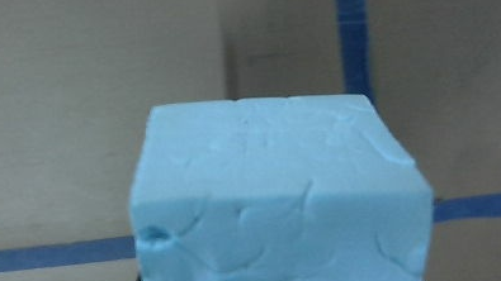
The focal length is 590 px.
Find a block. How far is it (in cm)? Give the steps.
Pixel: (282, 210)
Opposite edges: (136, 237), (429, 237)
Size in pixels = 429 - 136 = 293 px
Real size ≈ 5.7 cm
Depth = focal length × real size / size in pixels = 590 × 5.7 / 293 = 11.5 cm
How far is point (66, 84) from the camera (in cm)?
21.0
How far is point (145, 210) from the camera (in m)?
0.114
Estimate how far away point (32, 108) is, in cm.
21.3
